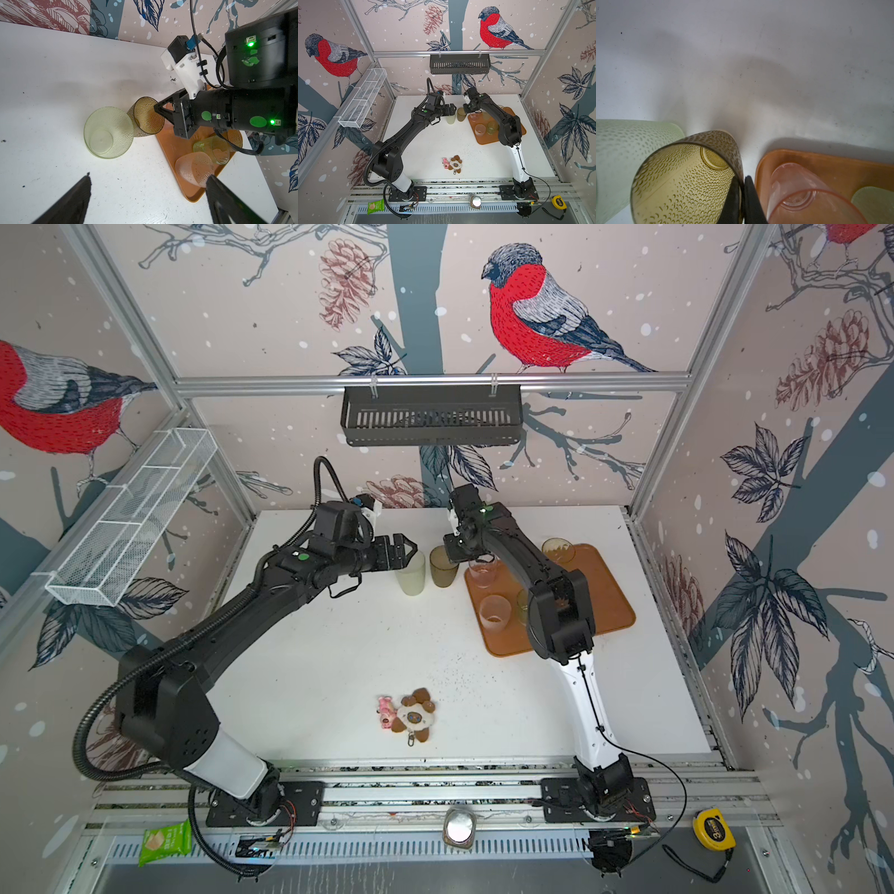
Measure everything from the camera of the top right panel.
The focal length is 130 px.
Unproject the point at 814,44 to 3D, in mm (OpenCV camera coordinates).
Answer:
(91, -83, 166)

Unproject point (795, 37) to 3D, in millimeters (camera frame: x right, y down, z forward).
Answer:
(68, -93, 169)

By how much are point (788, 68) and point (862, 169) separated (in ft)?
0.49

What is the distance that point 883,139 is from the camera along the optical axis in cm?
15.9

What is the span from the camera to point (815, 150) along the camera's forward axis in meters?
0.17

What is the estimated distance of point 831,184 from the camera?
163 mm

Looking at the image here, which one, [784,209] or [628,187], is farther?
[784,209]

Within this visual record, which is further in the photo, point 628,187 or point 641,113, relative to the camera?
point 641,113

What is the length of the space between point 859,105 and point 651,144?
0.794 feet

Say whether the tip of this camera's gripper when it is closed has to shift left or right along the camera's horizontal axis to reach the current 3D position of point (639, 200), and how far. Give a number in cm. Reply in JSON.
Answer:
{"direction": "left", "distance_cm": 7.0}

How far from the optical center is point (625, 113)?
19.4cm

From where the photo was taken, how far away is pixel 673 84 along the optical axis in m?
0.19

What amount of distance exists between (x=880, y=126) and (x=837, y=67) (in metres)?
0.09

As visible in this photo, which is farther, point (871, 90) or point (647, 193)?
point (871, 90)

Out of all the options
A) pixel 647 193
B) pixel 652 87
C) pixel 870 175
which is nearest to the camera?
pixel 647 193

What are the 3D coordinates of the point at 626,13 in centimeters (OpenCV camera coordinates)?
(-19.1, -14.8, 19.4)

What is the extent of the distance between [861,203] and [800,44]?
7.72 inches

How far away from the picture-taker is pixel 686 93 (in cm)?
18.4

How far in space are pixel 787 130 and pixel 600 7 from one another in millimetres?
350

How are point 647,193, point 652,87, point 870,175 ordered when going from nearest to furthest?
1. point 647,193
2. point 870,175
3. point 652,87

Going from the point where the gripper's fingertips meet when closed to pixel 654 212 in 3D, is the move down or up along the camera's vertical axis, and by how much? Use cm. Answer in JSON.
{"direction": "down", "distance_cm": 2.0}

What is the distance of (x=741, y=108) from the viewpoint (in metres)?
0.18

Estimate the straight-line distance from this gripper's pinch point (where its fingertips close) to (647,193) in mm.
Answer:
69

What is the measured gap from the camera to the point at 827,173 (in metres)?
0.16

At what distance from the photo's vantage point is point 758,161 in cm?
17.6

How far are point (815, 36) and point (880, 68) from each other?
87 mm

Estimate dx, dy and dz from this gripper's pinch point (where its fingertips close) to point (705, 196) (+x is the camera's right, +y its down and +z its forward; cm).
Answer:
(-3.8, 3.2, 3.4)
